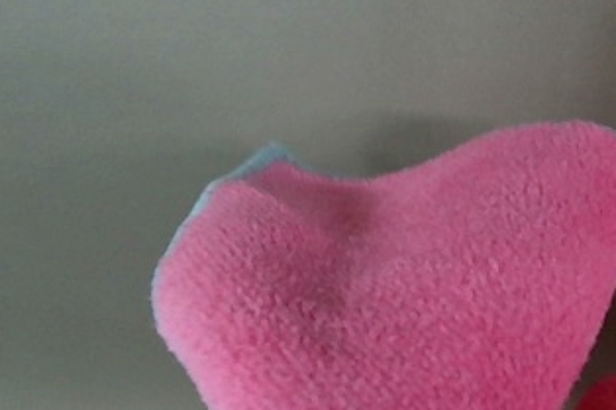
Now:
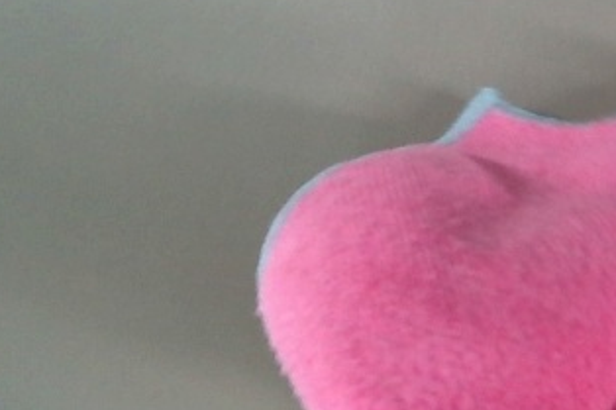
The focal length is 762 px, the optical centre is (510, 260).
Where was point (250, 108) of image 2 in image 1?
[253, 113]
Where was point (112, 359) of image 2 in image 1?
[153, 385]
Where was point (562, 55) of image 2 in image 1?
[549, 10]
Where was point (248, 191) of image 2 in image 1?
hidden
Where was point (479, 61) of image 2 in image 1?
[471, 29]
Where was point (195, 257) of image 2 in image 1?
hidden
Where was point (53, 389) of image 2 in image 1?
out of view
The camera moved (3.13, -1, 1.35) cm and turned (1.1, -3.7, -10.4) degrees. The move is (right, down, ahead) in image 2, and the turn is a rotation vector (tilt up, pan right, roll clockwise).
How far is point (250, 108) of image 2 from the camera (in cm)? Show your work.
Same point in image 1: (253, 113)
Lens distortion: small
With the camera's turn undone = (253, 113) rotated by (-1.1, 3.7, 10.4) degrees = (336, 92)
Shift in x = 336 - 250 = 86 px
Pixels from centre = 336 - 510 = -174 px
Depth = (focal length × move right - pixels from centre × move ahead) / shift = (762 × 3.13 - (-174) × 1.35) / 86 = (2385.06 - (-234.9)) / 86 = 2619.96 / 86 = 30.5 cm
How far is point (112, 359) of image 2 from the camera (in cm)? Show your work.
Same point in image 1: (153, 385)
Lens distortion: small
With the camera's turn undone = (153, 385) rotated by (-1.1, 3.7, 10.4) degrees = (193, 336)
Shift in x = 193 - 112 = 81 px
Pixels from centre = 193 - 510 = -317 px
Depth = (focal length × move right - pixels from centre × move ahead) / shift = (762 × 3.13 - (-317) × 1.35) / 81 = (2385.06 - (-427.95)) / 81 = 2813.01 / 81 = 34.7 cm
